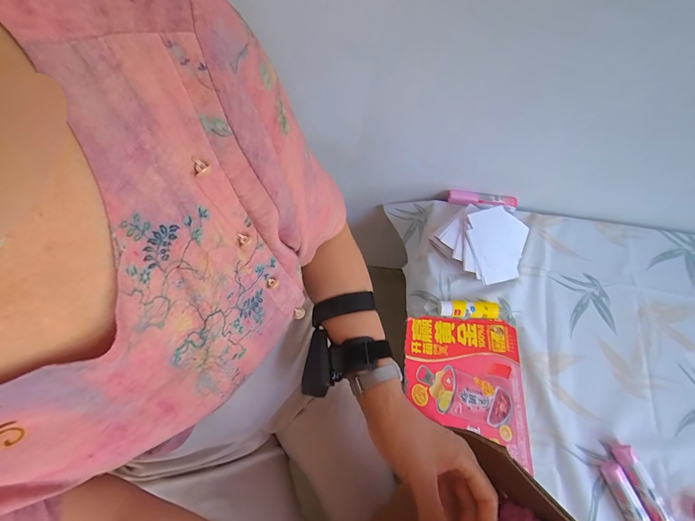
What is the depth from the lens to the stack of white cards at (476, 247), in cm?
62.4
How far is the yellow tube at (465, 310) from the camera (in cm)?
58.6
